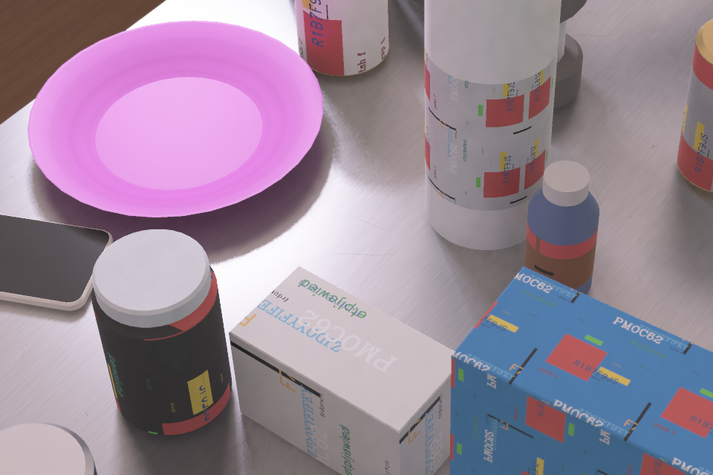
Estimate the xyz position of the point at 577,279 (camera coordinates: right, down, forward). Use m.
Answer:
(0.150, 0.028, 1.037)

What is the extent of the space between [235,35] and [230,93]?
5.5 centimetres

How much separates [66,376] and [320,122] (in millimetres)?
279

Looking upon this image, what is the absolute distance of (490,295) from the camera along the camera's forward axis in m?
1.062

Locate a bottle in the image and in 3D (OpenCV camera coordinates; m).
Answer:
(563, 226), at (0.135, -0.007, 1.001)

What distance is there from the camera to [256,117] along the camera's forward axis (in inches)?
46.97

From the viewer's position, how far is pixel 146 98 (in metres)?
1.214

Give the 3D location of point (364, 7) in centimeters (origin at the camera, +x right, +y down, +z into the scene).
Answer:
(0.6, -17.8, 118.0)

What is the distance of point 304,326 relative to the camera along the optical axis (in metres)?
0.941

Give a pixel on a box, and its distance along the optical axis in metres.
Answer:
(344, 380), 0.910 metres

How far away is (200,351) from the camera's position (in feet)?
3.076

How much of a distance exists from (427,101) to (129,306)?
10.24 inches

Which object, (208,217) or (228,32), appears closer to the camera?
(208,217)

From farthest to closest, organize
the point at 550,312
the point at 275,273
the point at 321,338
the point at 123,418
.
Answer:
the point at 275,273, the point at 123,418, the point at 321,338, the point at 550,312

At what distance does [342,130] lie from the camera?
1185 millimetres

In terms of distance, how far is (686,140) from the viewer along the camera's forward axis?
43.67 inches

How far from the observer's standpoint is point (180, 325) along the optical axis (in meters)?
0.915

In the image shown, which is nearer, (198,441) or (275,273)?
(198,441)

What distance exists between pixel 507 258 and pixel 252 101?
0.256 meters
